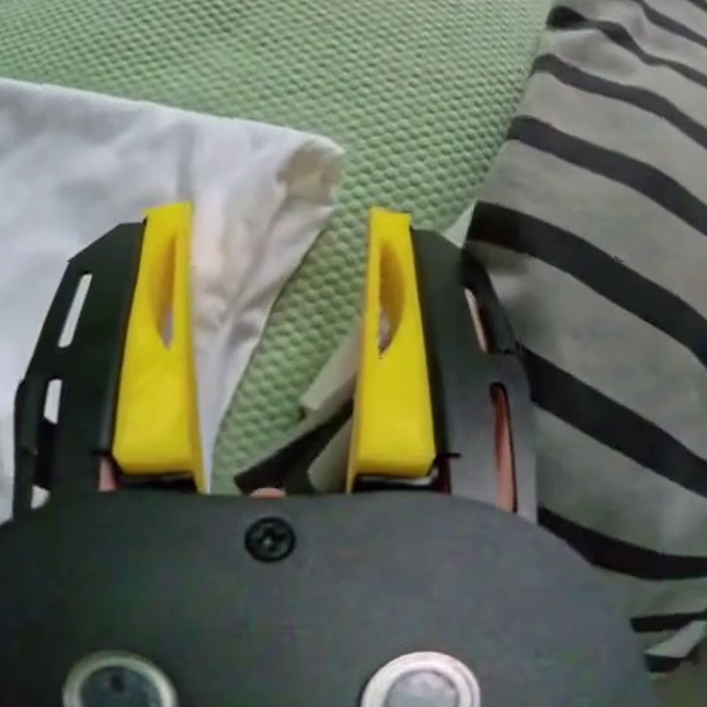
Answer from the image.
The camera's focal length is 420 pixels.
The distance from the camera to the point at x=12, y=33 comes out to 175 mm.
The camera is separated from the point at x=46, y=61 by 186 mm.
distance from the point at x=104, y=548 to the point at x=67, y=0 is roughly 361 mm
